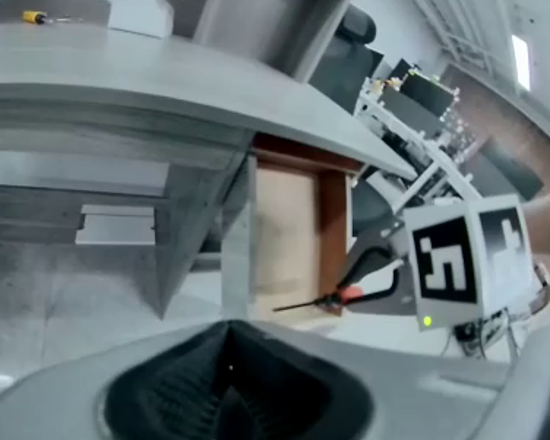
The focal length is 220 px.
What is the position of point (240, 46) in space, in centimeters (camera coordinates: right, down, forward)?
(-6.3, -42.5, 45.2)

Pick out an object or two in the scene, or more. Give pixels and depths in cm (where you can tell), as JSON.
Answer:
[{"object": "screwdriver", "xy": [329, 300], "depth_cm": 28.0}, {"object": "drawer", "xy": [293, 230], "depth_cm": 35.2}, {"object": "white box", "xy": [132, 2]}]

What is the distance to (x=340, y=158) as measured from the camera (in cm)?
31.1

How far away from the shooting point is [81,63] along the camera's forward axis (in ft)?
0.332

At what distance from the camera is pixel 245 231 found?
0.255 meters

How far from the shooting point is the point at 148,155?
0.183 meters

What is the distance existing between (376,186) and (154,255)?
247.1 cm

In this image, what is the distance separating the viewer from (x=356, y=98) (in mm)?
983

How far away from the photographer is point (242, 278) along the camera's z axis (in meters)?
0.258

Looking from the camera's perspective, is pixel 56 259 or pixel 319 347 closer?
pixel 319 347

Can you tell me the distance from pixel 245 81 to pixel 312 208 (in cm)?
22.8

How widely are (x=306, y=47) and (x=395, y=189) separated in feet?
9.188

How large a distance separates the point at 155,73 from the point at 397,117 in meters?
2.511

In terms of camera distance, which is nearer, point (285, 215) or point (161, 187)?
point (285, 215)

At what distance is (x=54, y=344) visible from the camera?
37.9cm

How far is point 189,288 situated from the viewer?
58.9 centimetres

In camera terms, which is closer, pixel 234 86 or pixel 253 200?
pixel 234 86

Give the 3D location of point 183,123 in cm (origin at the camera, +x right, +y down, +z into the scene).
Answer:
(-7.9, -8.8, 17.5)
